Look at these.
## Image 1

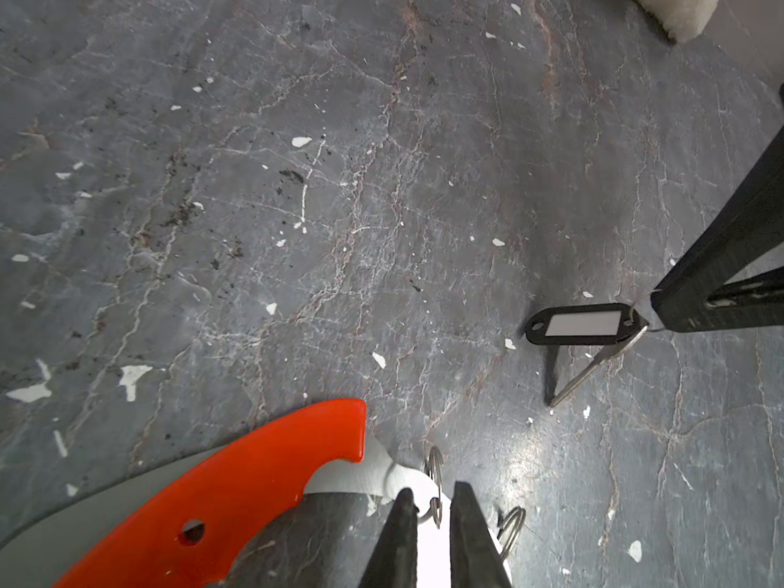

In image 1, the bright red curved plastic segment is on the left.
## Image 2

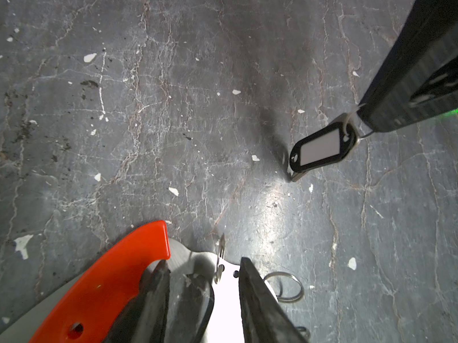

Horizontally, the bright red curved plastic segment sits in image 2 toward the left.
